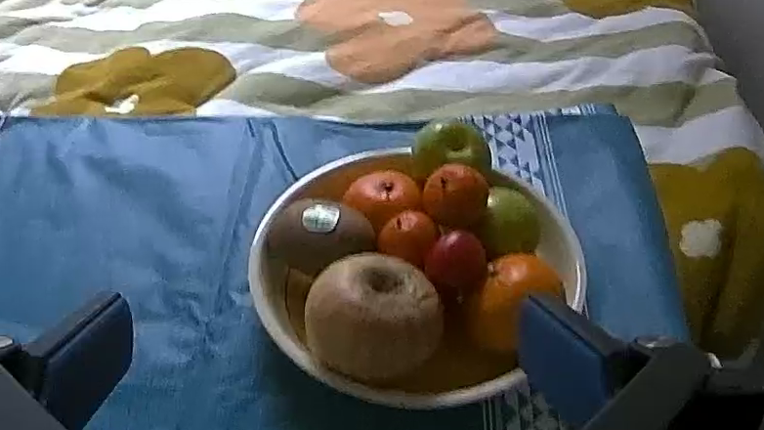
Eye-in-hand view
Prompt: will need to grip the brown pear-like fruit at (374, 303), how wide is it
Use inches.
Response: The estimated width of the brown pear-like fruit at (374, 303) is 2.9 inches.

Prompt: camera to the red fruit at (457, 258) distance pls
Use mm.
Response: The red fruit at (457, 258) is at a depth of 387 millimeters.

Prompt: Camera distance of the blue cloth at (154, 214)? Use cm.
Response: From the viewpoint of this photo, the blue cloth at (154, 214) is 50.9 centimeters away.

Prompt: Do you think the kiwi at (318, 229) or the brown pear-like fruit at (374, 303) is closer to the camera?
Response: For the kiwi at (318, 229) versus the brown pear-like fruit at (374, 303), closer to the camera is the brown pear-like fruit.

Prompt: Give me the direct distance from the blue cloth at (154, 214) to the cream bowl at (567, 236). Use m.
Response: The direct distance between the blue cloth at (154, 214) and the cream bowl at (567, 236) works out to 0.281 meters.

